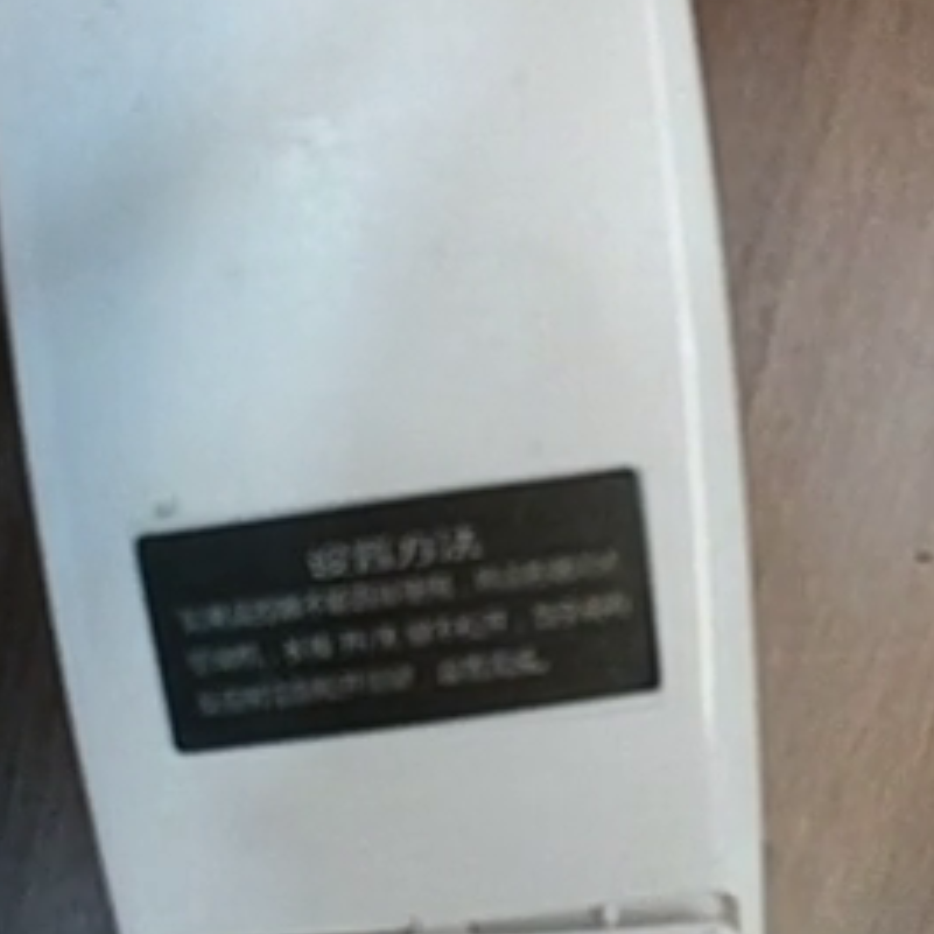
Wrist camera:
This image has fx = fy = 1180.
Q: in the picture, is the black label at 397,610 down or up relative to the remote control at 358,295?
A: down
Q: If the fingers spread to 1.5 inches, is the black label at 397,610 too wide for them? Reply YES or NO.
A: NO
